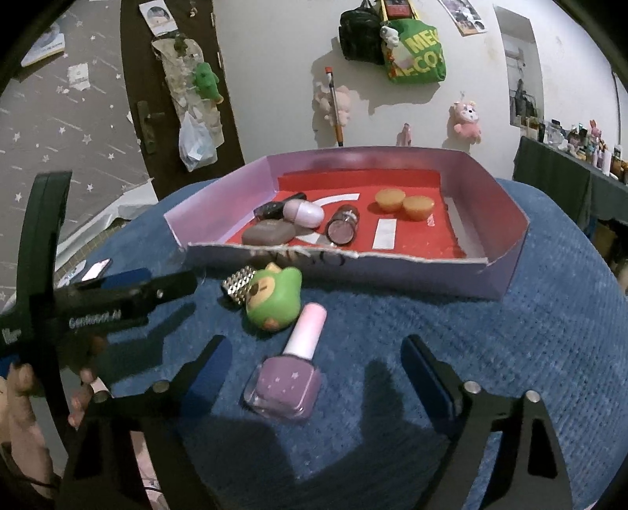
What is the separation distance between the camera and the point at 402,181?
1.020 ft

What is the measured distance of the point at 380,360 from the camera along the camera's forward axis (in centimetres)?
13.3

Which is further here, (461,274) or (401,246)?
(401,246)

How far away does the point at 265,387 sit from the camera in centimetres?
11.5

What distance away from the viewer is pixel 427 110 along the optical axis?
1.014 meters

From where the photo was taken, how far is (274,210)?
0.289 meters

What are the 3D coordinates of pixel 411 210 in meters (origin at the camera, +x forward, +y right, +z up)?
(0.241, 0.105, 0.067)

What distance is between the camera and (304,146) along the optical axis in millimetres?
1346

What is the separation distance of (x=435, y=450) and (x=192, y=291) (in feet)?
0.619

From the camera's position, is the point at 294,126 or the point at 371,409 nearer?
the point at 371,409

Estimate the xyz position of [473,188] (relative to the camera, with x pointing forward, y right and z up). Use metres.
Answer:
(0.222, 0.184, 0.097)

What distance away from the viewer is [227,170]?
1.326m

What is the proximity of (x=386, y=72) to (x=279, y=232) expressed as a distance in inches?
50.00

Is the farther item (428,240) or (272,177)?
(272,177)

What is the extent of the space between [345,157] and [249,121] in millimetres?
1343

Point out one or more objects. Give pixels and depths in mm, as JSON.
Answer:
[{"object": "green toy", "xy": [275, 302], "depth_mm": 149}, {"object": "shallow lilac box", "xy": [506, 220], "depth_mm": 133}, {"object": "purple nail polish bottle", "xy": [289, 373], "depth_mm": 118}]

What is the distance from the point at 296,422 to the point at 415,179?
32.2 centimetres

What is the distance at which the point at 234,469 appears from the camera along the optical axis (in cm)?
9.0
